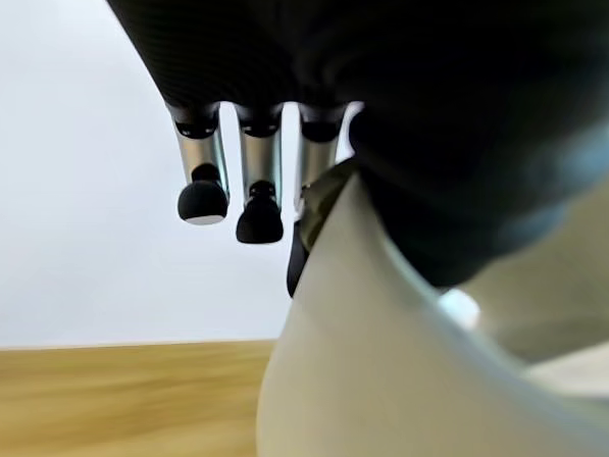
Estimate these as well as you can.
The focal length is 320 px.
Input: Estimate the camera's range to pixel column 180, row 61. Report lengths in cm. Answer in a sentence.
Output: From the viewpoint of this photo, pixel column 180, row 61 is 5.9 centimeters away.
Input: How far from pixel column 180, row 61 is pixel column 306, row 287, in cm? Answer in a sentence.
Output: The straight-line distance between pixel column 306, row 287 and pixel column 180, row 61 is 4.9 centimeters.
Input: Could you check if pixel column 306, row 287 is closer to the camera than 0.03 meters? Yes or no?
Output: No
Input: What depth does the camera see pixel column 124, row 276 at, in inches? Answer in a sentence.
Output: From where the picture was taken, pixel column 124, row 276 is about 5.6 inches away.
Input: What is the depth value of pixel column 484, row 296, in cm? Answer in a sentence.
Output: Pixel column 484, row 296 lies at roughly 16.4 centimeters from the camera.
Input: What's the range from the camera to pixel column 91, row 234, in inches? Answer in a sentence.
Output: From the lens, pixel column 91, row 234 is about 5.7 inches away.
